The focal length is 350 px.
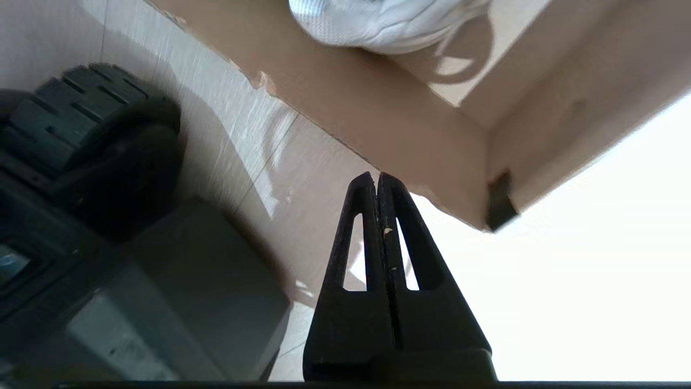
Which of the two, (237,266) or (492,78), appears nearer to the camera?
(492,78)

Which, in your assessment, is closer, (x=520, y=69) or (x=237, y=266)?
(x=520, y=69)

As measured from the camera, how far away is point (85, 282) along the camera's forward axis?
0.22 m

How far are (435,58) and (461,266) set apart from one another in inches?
7.62

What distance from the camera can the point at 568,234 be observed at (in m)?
0.28

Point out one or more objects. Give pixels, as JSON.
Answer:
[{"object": "wheel", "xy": [92, 135]}]

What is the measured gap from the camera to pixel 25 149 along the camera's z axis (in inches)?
10.30

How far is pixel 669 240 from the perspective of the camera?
26.0 centimetres

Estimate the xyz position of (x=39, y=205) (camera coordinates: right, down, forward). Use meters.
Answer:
(-0.202, 0.006, 0.224)

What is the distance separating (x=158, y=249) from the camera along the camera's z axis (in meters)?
0.30

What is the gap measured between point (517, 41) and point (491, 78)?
0.03m

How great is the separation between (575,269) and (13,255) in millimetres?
415

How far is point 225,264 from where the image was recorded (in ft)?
1.15

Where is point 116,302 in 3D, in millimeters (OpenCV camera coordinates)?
(-153, 70, 227)

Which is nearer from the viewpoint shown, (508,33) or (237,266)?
(508,33)

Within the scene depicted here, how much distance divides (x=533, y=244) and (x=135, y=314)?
0.32 meters

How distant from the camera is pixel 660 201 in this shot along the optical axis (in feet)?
0.82

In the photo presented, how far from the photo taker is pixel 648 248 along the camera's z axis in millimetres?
270
